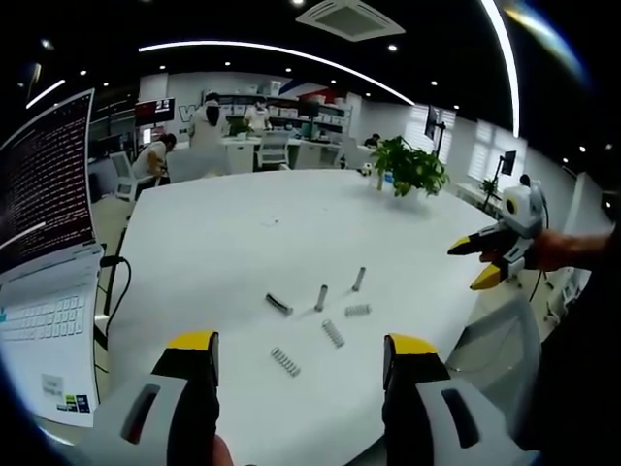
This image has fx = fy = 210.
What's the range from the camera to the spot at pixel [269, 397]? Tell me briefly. Its depth is about 0.219 m.
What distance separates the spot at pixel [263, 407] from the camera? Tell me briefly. About 0.205 m.
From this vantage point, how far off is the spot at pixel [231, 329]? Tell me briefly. I'd say 0.305 m.
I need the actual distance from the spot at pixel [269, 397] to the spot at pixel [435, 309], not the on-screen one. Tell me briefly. ~0.390 m
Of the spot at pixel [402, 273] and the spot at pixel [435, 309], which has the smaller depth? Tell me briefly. The spot at pixel [435, 309], I think.
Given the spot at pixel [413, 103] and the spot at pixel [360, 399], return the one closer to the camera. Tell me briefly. The spot at pixel [360, 399] sits closer.
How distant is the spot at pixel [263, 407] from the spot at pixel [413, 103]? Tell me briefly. Looks like 7.094 m.
